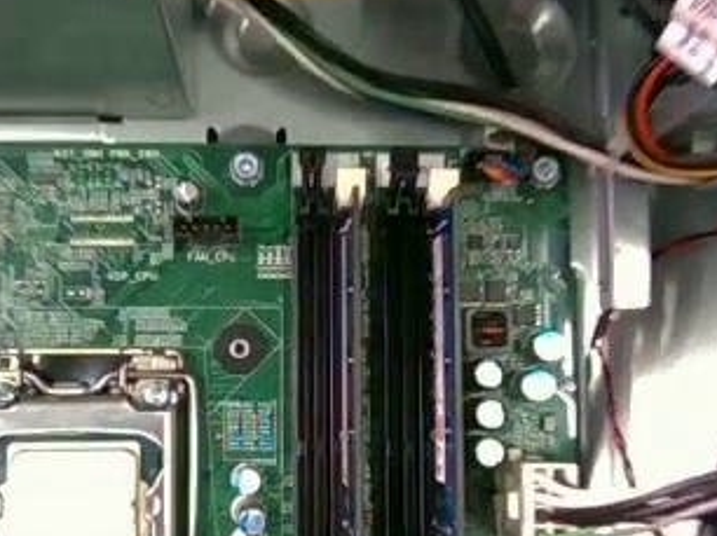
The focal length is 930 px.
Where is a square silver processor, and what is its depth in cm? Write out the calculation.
Pixel: (71, 495)
Edge pixels: (1, 514), (139, 514)
Size in the image = 139 - 1 = 138 px
Real size ≈ 3.1 cm
Depth = focal length × real size / size in the image = 930 × 3.1 / 138 = 20.9 cm
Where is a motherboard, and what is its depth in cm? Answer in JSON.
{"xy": [3, 471], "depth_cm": 21.3}
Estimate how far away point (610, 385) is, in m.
0.232
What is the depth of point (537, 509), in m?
0.198
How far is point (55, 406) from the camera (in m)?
0.213
